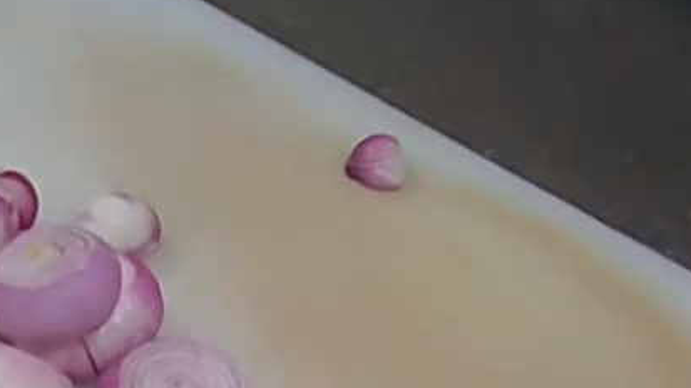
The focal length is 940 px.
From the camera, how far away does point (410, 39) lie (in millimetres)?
2038

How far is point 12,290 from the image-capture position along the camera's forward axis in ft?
1.838

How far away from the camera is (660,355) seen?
697 millimetres

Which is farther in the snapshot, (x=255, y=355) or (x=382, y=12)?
(x=382, y=12)

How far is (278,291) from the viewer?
707 millimetres

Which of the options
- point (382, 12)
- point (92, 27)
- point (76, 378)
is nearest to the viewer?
point (76, 378)

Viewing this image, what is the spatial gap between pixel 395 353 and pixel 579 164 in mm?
1331

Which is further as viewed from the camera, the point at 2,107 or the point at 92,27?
the point at 92,27

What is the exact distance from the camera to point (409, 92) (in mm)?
2079

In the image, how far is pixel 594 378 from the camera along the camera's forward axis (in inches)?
26.49

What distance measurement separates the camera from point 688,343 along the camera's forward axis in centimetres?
70.9

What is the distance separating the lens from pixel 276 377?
66.5 cm

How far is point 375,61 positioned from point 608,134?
0.535m

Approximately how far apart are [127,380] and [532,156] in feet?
4.983

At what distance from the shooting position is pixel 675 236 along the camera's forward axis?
1.901 m

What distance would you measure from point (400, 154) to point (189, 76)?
0.217 meters

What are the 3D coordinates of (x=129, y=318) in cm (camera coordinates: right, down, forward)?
(-14.4, 8.3, 61.8)

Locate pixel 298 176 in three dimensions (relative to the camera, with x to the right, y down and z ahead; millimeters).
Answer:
(-40, -14, 789)

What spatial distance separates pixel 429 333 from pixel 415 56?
55.75 inches

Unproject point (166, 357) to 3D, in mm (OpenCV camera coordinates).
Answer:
(-115, 105, 595)

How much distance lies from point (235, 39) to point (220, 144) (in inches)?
5.90

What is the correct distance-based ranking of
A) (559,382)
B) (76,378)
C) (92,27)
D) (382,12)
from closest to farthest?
(76,378) → (559,382) → (92,27) → (382,12)
